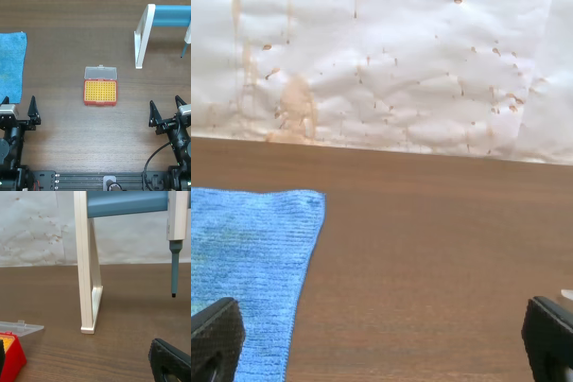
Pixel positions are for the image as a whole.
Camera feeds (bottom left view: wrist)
how far up or down should you move the gripper, in its own frame, to line up on the pipette @ x=175, y=238? A rough figure will do. Use a full sentence.
In the gripper frame, the vertical correction needed to align with the pipette @ x=175, y=238 is 2 centimetres up.
Let me know the depth of the stand @ x=88, y=270. A rough figure will do. Use a full sentence.
In camera coordinates, the stand @ x=88, y=270 has a depth of 31 centimetres.
What's the forward offset of the pipette @ x=175, y=238 from the fingertips along the tool axis? A rough figure will do. Use a full sentence.
Along where the gripper points, the separation between its tips and the pipette @ x=175, y=238 is 18 centimetres.
